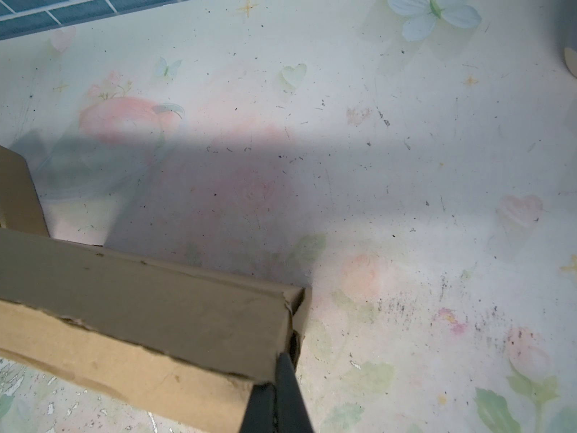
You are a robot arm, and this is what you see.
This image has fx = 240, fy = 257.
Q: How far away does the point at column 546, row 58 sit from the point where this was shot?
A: I'd estimate 0.303m.
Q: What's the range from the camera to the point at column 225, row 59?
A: The point at column 225, row 59 sits about 0.359m away.
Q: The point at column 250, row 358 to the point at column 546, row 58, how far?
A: That's roughly 0.430m.
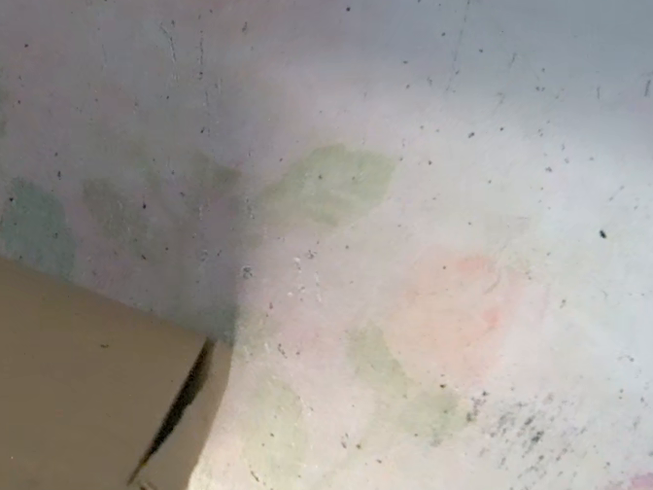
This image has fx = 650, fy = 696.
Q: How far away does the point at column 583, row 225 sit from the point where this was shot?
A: I'd estimate 0.273m.
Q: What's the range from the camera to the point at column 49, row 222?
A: The point at column 49, row 222 sits about 0.253m away.
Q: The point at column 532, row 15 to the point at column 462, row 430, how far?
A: That's roughly 0.142m.
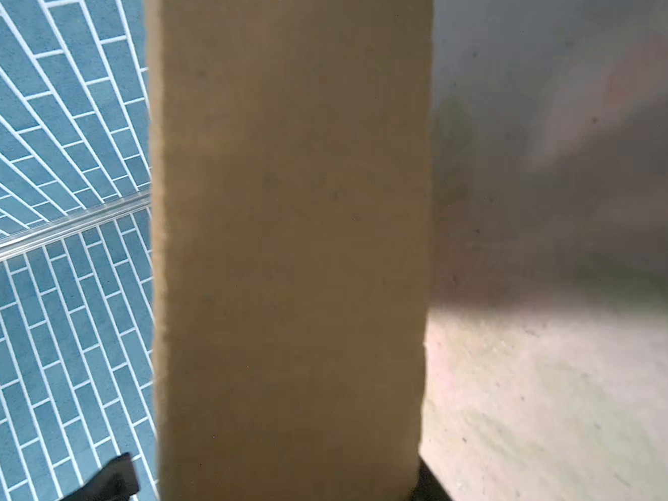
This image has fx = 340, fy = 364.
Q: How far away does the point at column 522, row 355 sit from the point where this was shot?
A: I'd estimate 0.129m.
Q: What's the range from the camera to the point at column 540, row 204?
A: The point at column 540, row 204 sits about 0.104m away.
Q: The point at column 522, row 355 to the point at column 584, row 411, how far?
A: That's roughly 0.022m.
